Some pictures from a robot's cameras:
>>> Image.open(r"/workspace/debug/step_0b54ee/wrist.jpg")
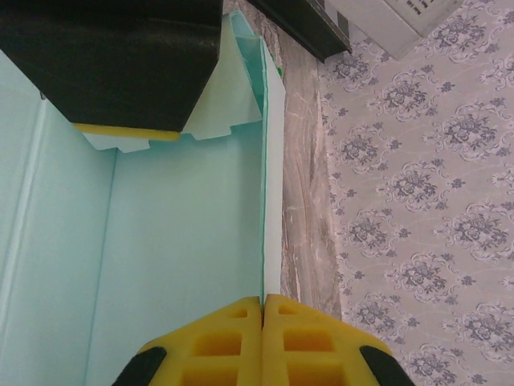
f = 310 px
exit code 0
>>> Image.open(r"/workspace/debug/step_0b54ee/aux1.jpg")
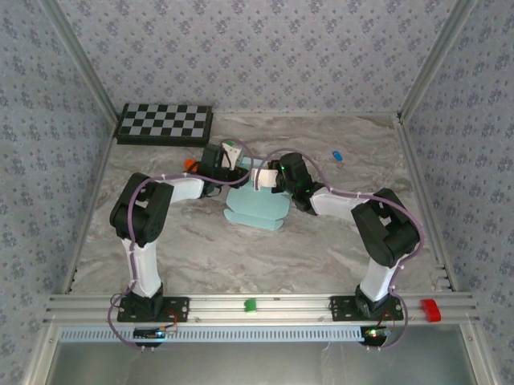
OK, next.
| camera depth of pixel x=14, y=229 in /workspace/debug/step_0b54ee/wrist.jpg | 13.3 centimetres |
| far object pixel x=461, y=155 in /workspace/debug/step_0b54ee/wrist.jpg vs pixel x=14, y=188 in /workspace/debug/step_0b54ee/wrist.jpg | pixel x=461, y=155 in /workspace/debug/step_0b54ee/wrist.jpg |
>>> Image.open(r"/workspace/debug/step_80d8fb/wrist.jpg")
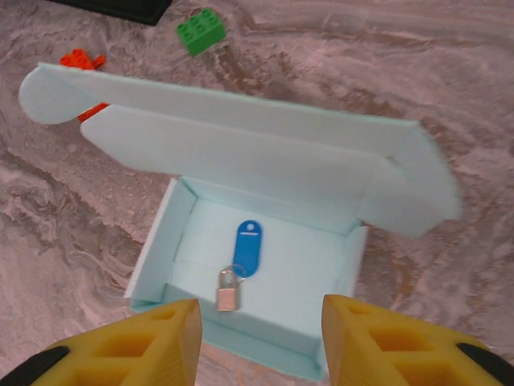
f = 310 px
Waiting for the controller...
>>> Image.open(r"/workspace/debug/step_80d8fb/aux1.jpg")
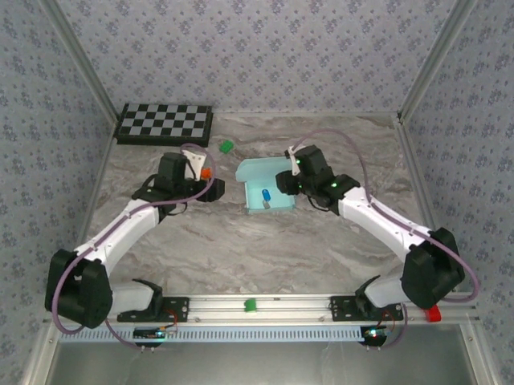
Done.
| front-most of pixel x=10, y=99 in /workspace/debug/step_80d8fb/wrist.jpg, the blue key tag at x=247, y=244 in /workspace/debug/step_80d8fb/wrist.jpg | the blue key tag at x=247, y=244 in /workspace/debug/step_80d8fb/wrist.jpg |
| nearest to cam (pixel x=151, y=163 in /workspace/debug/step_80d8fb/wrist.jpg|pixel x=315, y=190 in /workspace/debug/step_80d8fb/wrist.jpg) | pixel x=315, y=190 in /workspace/debug/step_80d8fb/wrist.jpg |
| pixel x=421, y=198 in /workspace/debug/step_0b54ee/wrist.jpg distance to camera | 39.0 centimetres |
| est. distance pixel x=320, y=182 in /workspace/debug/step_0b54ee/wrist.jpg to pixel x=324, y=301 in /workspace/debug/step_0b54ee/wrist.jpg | 14.5 centimetres |
